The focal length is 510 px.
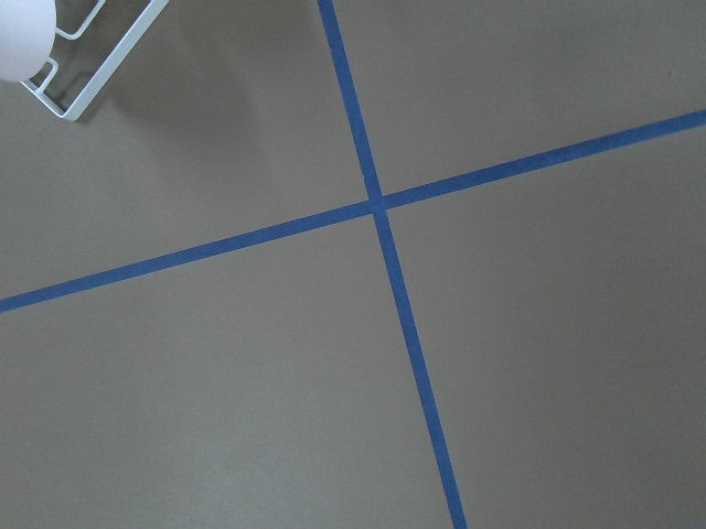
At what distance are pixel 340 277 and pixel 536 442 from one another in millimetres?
185

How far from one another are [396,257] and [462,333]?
0.072 meters

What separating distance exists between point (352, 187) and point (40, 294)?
26.3cm

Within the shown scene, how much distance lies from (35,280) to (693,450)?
505 millimetres

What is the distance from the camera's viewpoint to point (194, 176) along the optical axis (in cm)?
38.0

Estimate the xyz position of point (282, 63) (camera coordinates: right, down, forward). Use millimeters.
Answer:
(-50, -144, 362)

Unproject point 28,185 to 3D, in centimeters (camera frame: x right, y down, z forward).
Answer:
(-25.3, -6.4, 39.8)

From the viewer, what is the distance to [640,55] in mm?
333

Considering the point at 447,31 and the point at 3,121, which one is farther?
the point at 3,121

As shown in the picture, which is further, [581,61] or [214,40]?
[214,40]

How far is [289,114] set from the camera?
36.6 centimetres

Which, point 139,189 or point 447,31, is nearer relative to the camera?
point 447,31

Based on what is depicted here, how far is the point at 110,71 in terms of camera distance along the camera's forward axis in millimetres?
376

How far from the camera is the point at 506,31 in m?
0.341

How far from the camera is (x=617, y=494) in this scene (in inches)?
14.39

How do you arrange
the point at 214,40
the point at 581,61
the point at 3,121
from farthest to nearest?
the point at 3,121 → the point at 214,40 → the point at 581,61

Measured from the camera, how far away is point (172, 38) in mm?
370

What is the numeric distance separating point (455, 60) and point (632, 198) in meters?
0.151

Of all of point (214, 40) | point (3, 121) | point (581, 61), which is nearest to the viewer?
point (581, 61)

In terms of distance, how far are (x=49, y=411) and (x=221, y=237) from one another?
8.18 inches

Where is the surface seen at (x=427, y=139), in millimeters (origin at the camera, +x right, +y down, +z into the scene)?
(51, -89, 356)

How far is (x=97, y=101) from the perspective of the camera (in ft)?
1.256

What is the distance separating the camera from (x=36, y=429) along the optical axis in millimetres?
420
